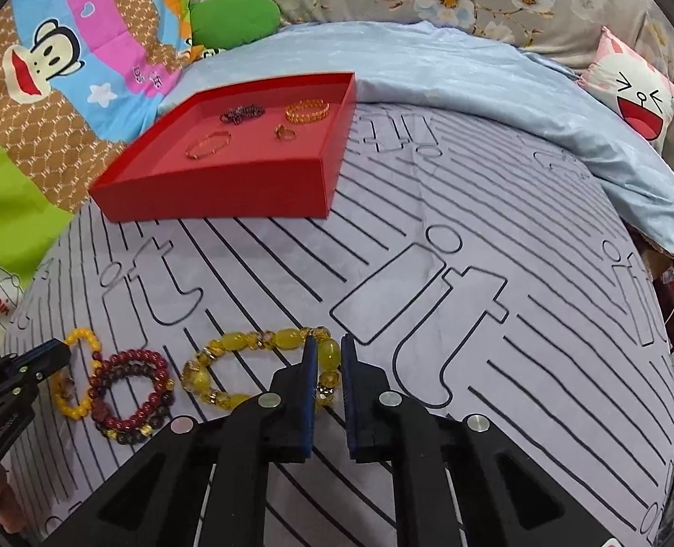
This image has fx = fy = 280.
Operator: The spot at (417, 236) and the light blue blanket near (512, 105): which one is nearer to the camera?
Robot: spot at (417, 236)
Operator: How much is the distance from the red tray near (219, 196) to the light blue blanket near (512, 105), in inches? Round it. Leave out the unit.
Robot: 15
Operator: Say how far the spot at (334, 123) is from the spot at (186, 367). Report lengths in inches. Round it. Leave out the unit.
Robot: 7
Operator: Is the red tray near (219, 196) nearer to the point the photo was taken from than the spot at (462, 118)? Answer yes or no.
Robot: Yes
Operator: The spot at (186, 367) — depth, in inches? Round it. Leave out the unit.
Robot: 5
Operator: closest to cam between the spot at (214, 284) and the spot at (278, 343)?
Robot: spot at (278, 343)
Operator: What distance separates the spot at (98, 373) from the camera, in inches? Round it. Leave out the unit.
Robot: 5
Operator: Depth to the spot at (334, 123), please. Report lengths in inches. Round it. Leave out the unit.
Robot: 7
